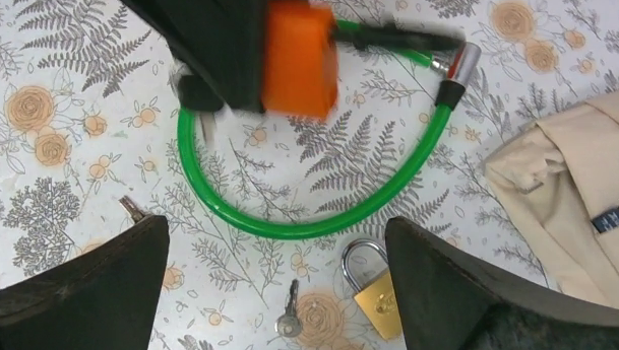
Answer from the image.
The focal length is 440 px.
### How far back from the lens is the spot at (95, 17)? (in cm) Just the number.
36.9

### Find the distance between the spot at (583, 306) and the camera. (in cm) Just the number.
8.2

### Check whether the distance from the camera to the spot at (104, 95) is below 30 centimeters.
No

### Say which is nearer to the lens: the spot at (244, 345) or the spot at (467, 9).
spot at (244, 345)

